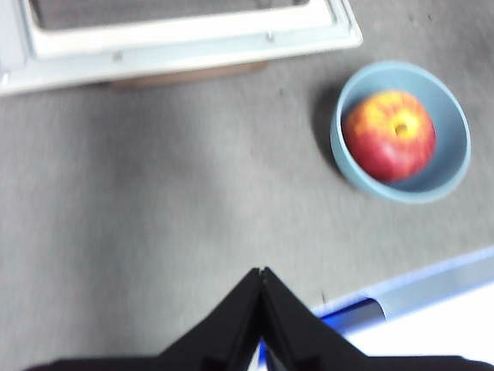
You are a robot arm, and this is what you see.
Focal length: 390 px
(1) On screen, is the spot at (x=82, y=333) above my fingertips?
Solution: no
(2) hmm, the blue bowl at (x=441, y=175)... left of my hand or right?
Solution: right
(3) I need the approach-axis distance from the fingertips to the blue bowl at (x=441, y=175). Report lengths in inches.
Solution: 8.1
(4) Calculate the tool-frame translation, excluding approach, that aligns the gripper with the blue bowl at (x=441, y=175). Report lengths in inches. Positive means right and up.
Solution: 5.8, -0.9
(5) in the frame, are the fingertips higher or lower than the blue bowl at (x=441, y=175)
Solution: lower
